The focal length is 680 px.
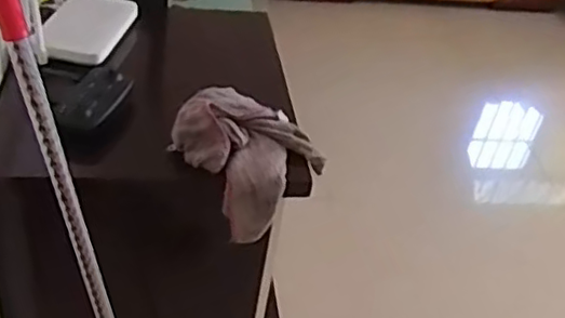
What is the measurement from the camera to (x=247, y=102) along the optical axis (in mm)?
961

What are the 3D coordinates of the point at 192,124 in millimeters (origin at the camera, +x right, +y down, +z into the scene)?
(-122, -46, 923)

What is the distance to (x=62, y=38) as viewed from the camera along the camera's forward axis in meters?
1.068

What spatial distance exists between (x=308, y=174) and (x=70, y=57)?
0.421m

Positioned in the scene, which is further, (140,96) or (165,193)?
(140,96)

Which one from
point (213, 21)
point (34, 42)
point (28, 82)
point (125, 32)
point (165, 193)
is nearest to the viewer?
point (28, 82)

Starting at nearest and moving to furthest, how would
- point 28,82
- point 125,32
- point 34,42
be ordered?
1. point 28,82
2. point 34,42
3. point 125,32

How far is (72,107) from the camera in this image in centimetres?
93.8

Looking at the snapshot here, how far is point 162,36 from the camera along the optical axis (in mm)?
1340

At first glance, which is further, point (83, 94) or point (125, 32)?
point (125, 32)

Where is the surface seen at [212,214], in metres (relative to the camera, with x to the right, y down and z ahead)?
(-0.095, 0.075, 0.914)

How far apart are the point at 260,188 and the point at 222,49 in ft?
1.701

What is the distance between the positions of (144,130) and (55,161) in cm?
73.6

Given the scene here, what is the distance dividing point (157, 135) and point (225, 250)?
573mm

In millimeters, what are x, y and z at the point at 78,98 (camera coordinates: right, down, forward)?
(-287, -84, 948)

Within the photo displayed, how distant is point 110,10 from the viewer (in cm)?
114.0

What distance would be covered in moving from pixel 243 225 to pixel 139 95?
596 mm

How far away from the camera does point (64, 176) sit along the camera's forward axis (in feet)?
2.389

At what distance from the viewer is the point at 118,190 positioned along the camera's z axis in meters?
0.881

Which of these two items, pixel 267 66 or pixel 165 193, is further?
pixel 267 66

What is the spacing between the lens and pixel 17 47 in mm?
631

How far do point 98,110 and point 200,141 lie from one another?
0.488 feet

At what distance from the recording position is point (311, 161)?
3.157 ft
